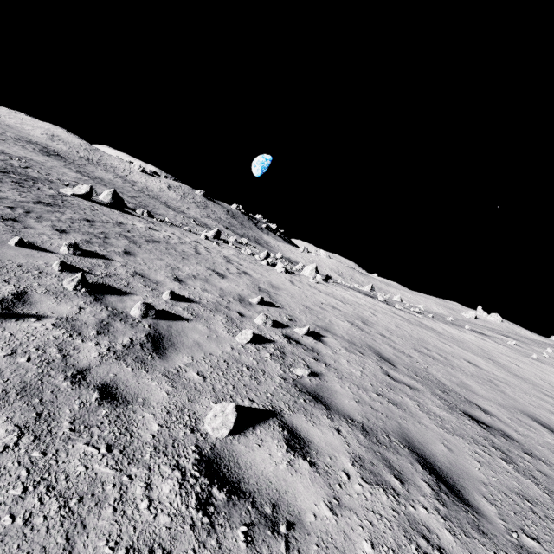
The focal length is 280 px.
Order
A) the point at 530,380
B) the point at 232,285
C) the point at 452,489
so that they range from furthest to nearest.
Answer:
1. the point at 530,380
2. the point at 232,285
3. the point at 452,489

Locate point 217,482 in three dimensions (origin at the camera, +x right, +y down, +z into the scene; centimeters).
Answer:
(-49, 169, 228)

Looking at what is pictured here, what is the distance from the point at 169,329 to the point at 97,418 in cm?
223

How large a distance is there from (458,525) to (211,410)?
2.75 m

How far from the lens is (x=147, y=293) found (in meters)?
5.93

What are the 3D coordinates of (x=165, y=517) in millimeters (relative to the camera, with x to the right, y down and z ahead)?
(-759, 1639, 1890)

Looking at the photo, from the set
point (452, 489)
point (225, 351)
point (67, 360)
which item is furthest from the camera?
point (225, 351)

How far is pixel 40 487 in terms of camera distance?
179cm

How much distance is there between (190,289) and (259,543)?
6031 millimetres

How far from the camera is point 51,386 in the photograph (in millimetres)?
2598

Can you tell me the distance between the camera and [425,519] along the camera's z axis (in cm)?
269

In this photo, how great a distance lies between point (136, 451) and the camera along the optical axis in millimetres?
2279

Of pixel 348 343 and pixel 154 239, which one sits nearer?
pixel 348 343

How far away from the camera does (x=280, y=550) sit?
6.40 feet

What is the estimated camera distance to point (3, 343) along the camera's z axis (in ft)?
9.59

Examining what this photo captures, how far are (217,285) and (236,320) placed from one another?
2909mm

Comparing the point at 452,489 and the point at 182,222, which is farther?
the point at 182,222

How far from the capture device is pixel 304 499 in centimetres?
243

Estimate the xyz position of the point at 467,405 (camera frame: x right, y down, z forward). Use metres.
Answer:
(4.35, 2.94, 6.34)

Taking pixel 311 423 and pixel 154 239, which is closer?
pixel 311 423

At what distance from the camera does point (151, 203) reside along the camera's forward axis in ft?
153

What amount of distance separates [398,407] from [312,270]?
17.4 metres

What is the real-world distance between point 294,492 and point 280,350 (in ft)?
10.1
